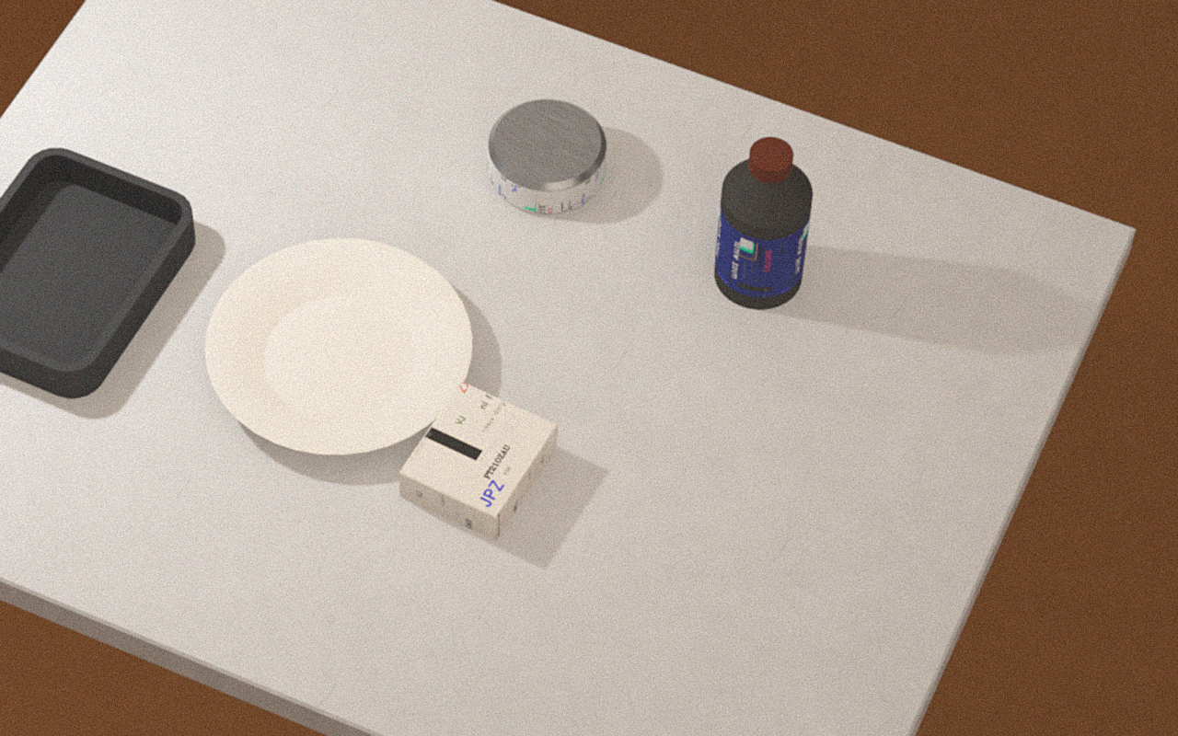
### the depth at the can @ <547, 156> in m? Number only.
2.31

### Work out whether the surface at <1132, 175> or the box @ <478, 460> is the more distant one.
surface at <1132, 175>

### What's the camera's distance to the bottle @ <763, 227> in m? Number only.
2.21

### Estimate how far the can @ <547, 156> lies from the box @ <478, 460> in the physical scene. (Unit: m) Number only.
0.26

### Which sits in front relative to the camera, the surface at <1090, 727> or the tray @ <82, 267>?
tray @ <82, 267>

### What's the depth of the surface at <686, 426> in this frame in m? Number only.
2.23

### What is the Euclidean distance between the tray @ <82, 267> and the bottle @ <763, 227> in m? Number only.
0.48

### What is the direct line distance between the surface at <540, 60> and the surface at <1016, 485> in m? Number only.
0.49

